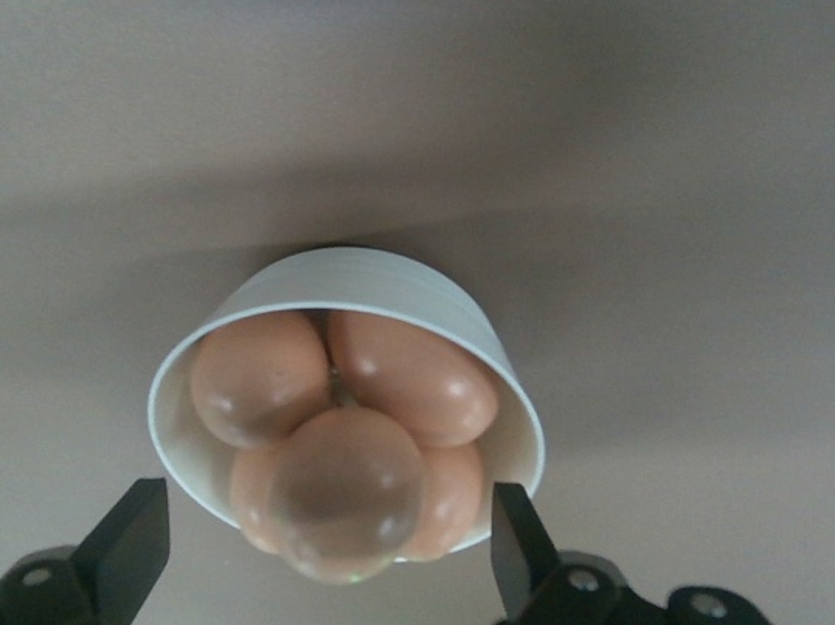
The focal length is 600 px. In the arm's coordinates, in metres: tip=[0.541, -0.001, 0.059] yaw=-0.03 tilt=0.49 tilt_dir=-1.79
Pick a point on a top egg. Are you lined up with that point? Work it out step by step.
Top egg: at (345, 486)
Where the gripper would land: (335, 501)
Gap right in the image ≈ 0.004 m
Gap up in the image ≈ 0.012 m
Image right, in the arm's axes = (cos(yaw), sin(yaw)) = (cos(-0.03), sin(-0.03)) = (1.000, -0.030)
Image up, in the arm's axes = (-sin(yaw), cos(yaw)) = (0.030, 1.000)
Move = gap right × image right + gap up × image up = 0.004 × (1.000, -0.030) + 0.012 × (0.030, 1.000) = (0.004, 0.012) m
Target = tip + move = (0.541, -0.001) + (0.004, 0.012) = (0.545, 0.011) m
Length of the move = √(0.004² + 0.012²) = 0.013 m
Lined up (within 0.02 m)? 0.013 < 0.02, so yes
